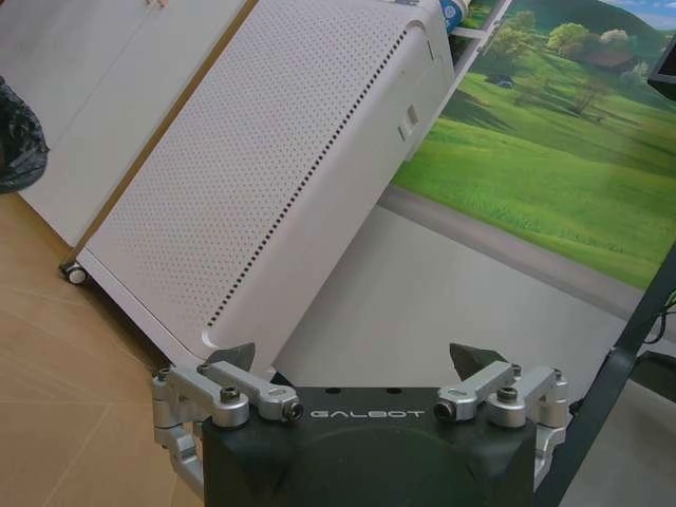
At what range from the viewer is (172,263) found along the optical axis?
98.7cm

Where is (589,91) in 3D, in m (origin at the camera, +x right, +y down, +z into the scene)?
(0.763, -0.488, 1.210)

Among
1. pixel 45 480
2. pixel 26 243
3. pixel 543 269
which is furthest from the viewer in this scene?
pixel 26 243

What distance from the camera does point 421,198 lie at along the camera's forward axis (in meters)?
1.322

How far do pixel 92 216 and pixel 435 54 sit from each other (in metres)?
1.024

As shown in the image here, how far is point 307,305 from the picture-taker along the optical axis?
111.6cm

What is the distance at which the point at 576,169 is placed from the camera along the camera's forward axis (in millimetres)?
1153

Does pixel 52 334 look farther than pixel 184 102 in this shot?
No

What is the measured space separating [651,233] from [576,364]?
0.382 metres

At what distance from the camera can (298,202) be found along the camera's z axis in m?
0.907

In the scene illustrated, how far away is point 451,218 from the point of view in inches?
49.55

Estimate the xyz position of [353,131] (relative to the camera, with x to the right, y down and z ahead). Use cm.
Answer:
(4.7, -27.9, 92.3)

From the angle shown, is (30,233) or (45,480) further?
(30,233)

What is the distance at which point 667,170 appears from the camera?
1.059 metres

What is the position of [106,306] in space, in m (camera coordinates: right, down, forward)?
(-0.615, 0.138, 1.120)

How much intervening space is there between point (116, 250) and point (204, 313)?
0.374 m

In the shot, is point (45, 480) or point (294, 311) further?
point (294, 311)

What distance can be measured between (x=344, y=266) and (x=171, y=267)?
1.845 feet

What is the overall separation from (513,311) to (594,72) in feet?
2.519

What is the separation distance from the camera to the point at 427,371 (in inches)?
45.01

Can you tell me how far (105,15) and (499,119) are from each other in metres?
1.459

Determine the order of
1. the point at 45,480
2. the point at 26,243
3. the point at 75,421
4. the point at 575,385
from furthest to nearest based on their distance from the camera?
the point at 26,243
the point at 575,385
the point at 75,421
the point at 45,480

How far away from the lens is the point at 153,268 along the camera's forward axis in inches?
39.68
